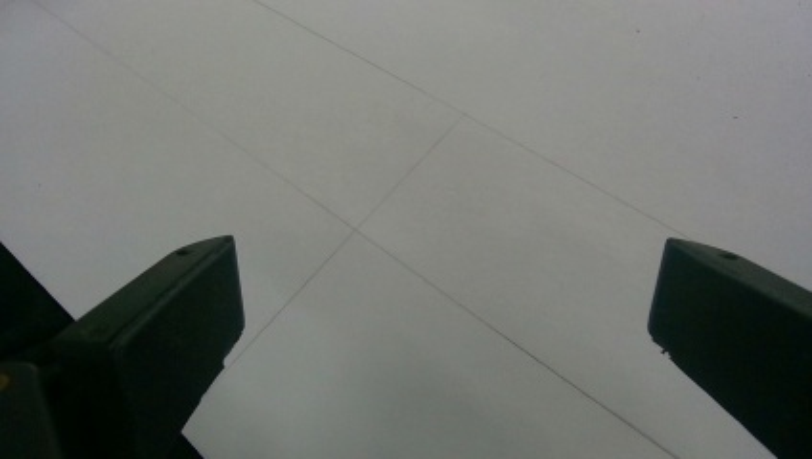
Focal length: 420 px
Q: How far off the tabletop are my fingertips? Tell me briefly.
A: The tips are 78 mm up.
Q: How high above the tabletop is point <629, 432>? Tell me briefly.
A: It's 0 mm up.
